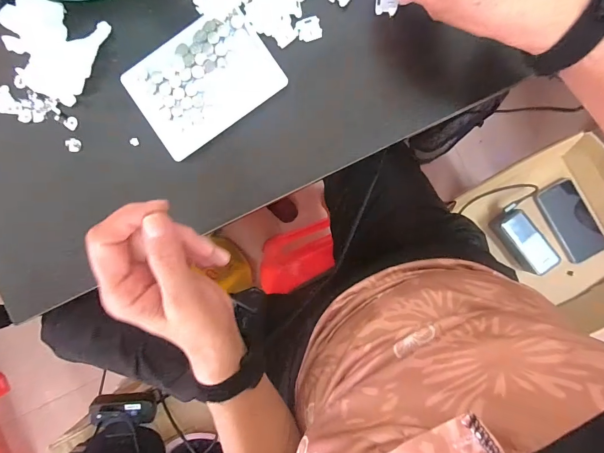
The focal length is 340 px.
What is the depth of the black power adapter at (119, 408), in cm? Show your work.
Endpoints: (88, 412), (157, 407)
Actual size: about 11.6 cm
Apparent size = sqrt((157 - 88)^2 + (412 - 407)^2) = 69 px
Depth = focal length * actual size / apparent size = 340 * 11.6 / 69 = 57.2 cm
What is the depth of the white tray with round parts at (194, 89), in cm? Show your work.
Endpoints: (147, 121), (261, 39)
Actual size: about 13.3 cm
Apparent size = sqrt((261 - 147)^2 + (121 - 39)^2) = 140 px
Depth = focal length * actual size / apparent size = 340 * 13.3 / 140 = 32.3 cm
